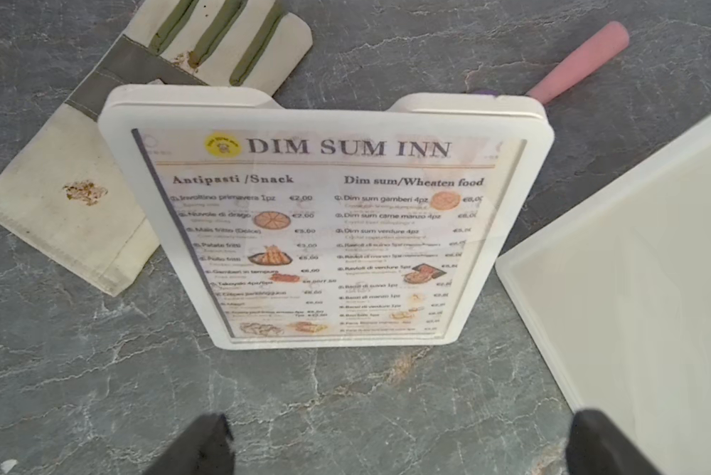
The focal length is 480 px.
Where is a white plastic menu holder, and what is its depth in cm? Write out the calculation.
Location: (334, 221)
Opposite edges: (147, 215), (510, 226)
Span in pixels = √((510 - 147)² + (226 - 215)²) = 363 px
True span ≈ 16.6 cm
Depth = focal length · true span / span in pixels = 480 · 16.6 / 363 = 22.0 cm
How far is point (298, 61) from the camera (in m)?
0.42
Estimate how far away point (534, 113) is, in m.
0.18
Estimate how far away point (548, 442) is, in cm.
33.7
